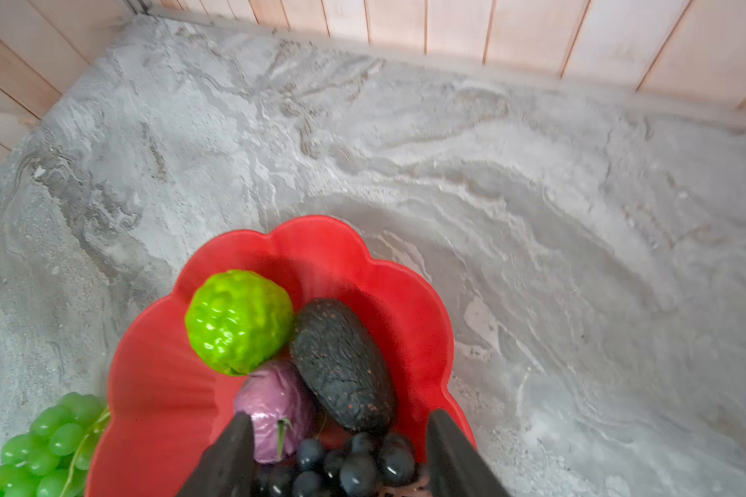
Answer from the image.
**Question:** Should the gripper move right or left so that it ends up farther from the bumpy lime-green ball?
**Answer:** right

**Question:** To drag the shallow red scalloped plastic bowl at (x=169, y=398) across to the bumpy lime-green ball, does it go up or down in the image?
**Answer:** up

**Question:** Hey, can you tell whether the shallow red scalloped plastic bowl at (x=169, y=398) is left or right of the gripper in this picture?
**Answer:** left

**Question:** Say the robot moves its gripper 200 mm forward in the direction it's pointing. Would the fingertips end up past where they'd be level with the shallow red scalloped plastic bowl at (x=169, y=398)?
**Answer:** Yes.

